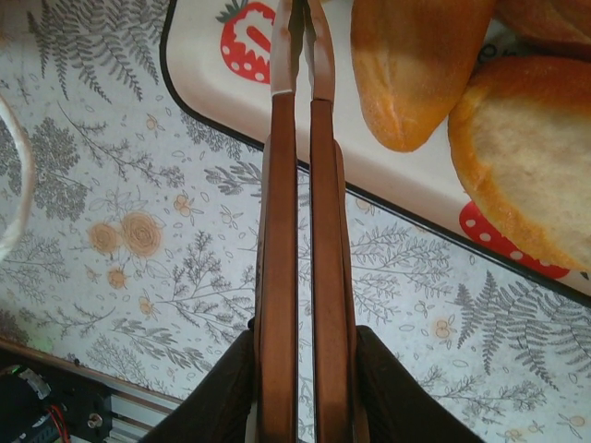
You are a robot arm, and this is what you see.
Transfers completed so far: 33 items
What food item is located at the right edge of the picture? A piece of bread
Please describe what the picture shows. The picture shows a gripper with brown fingers above a surface with a botanical pattern, next to a light tray with strawberry designs that holds several pieces of bread.
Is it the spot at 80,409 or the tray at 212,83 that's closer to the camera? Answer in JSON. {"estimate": "tray at 212,83"}
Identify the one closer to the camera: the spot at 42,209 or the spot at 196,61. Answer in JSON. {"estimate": "spot at 196,61"}
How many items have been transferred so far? So far, 33 items have been transferred.
